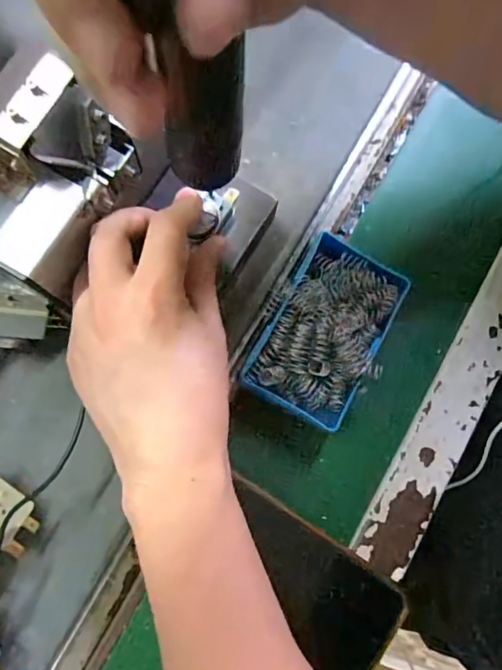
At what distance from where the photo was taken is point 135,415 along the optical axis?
0.221 metres

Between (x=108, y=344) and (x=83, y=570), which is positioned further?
(x=83, y=570)

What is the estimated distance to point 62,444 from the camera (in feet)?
0.959

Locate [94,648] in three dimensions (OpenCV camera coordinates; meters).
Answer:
(-0.097, 0.193, 0.298)

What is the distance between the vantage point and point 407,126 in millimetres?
391

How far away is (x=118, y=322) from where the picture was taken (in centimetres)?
22.5

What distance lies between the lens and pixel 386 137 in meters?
0.370

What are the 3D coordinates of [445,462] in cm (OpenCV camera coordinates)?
(13.3, 8.7, 33.2)

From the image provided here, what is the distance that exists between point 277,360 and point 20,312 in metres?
0.149

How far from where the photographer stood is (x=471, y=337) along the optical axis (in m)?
0.350

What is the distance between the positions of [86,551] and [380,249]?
341 mm

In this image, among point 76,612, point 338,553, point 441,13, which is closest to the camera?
point 441,13

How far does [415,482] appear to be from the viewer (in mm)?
327

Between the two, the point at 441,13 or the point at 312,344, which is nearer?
the point at 441,13

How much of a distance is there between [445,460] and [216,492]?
0.184 metres

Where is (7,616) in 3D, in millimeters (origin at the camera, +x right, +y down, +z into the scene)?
(-135, 156, 270)

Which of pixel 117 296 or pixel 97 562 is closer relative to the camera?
pixel 117 296

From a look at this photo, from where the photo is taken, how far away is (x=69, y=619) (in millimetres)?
277

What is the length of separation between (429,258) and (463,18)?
249 mm

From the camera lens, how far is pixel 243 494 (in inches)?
12.18

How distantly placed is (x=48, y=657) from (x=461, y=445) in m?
0.285

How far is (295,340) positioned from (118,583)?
0.620 feet

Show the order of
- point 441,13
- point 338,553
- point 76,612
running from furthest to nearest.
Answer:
point 338,553
point 76,612
point 441,13
